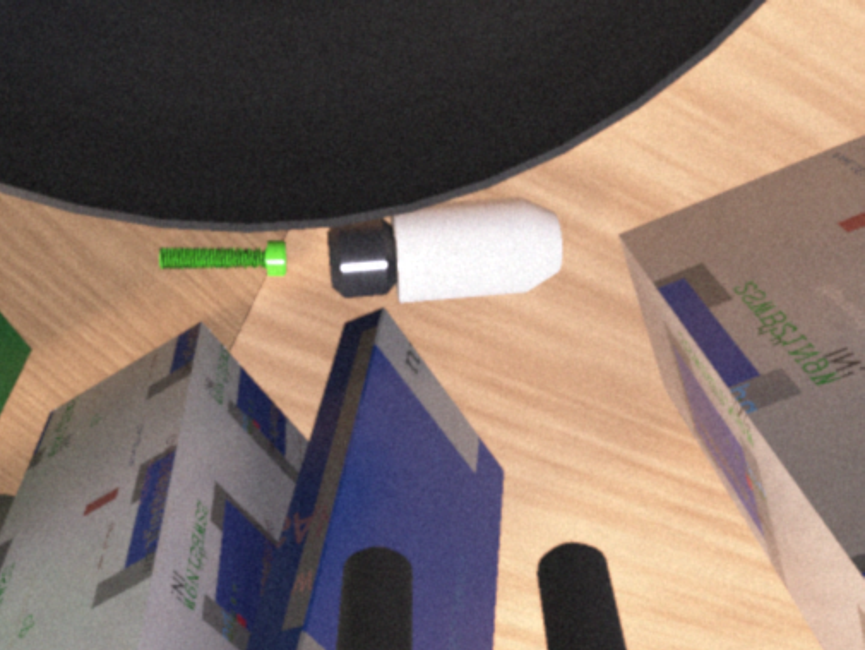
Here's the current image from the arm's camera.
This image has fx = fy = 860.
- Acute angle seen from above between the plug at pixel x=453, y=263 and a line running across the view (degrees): 1
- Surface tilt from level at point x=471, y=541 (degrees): 74
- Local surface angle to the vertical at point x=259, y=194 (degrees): 22
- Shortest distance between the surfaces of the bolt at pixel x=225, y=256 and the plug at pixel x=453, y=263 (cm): 0.9
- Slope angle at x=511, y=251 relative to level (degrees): 20
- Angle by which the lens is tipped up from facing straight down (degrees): 32
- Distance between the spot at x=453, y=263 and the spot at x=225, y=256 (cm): 4.9
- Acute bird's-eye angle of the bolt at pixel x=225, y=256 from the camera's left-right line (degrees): 4
